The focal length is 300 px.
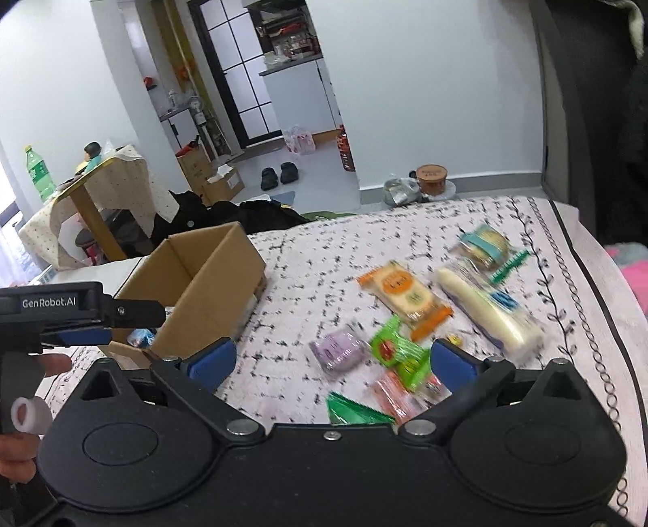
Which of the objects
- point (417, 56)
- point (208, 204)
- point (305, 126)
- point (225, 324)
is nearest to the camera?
point (225, 324)

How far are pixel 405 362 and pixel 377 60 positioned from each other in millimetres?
1215

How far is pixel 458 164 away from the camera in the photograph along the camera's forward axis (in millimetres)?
1256

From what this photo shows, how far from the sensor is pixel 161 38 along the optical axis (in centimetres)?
217.7

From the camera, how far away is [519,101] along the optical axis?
0.98 meters

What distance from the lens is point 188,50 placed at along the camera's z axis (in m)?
2.35

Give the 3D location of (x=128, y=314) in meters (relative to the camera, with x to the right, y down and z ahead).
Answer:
(-0.126, 0.030, 0.155)

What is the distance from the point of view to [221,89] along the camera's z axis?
268.8 centimetres

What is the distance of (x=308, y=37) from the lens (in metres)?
2.14

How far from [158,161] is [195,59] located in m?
1.89

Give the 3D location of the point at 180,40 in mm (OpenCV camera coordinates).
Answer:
(-1621, -2409, 2245)

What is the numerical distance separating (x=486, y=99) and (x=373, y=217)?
41.11 inches

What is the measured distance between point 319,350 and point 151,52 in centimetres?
344.8

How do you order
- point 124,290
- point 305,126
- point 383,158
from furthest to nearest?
point 305,126 → point 383,158 → point 124,290

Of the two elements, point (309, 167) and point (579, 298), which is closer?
point (579, 298)

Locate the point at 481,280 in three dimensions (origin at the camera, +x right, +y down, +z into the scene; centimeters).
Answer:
(14.0, 1.3, 26.0)

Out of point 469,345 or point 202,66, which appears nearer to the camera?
point 469,345

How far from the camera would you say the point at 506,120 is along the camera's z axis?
1052 mm

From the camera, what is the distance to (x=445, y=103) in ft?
3.55

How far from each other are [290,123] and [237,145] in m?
0.95

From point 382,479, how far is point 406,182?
1283 mm

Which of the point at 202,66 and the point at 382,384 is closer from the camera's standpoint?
the point at 382,384

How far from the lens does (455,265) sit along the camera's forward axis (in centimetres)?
27.4
